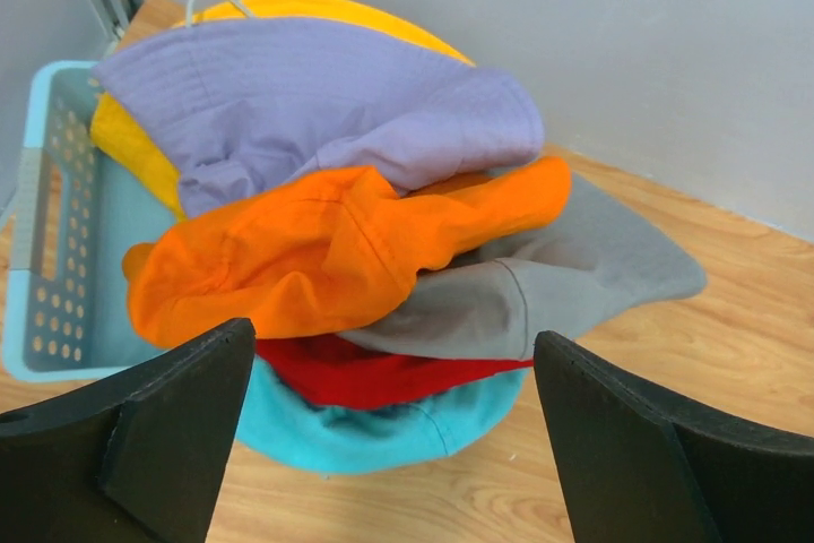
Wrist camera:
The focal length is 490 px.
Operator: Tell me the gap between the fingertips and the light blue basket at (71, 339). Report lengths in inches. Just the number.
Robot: 10.7
